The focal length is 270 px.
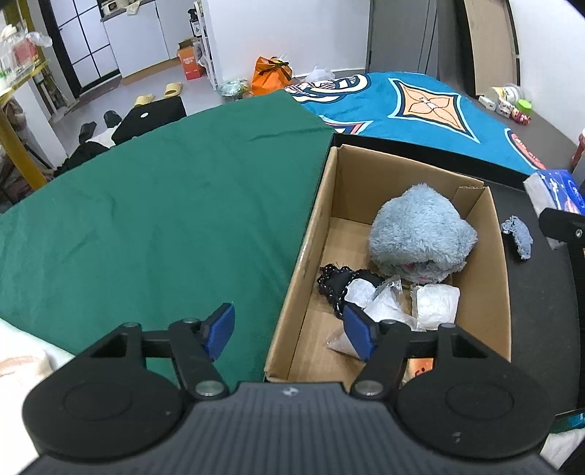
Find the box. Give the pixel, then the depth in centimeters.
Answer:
[314,234], 17.9 centimeters

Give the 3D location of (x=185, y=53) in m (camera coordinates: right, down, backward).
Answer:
(-0.719, -1.327, -1.461)

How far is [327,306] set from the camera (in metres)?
0.232

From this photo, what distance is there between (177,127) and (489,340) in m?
0.550

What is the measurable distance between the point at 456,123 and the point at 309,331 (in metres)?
0.472

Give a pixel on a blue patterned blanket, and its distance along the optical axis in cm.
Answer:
[421,106], 44.5 cm

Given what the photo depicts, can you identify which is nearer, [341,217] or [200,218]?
[341,217]

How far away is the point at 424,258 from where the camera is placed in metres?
0.197

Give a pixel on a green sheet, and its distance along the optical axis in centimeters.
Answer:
(146, 205), 35.3 centimeters

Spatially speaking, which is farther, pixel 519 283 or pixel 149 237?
pixel 149 237

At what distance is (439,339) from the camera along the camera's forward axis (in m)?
0.079

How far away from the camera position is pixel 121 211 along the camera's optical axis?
35.1 cm

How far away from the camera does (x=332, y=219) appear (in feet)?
0.951

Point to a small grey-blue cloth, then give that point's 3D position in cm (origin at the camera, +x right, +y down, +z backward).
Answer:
(517, 238), at (27.8, -0.6, -24.3)

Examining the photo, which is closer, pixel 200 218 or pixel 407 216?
pixel 407 216

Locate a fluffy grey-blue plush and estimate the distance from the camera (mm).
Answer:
[421, 234], 190 mm

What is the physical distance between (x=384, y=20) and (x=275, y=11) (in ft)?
1.964

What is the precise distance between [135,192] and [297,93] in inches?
14.07

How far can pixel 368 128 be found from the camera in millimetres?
411

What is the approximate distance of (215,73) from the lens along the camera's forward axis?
1.291 metres

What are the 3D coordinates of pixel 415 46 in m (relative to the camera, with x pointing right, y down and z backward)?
(0.626, -0.967, -0.966)

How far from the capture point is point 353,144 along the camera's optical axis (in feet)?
1.170
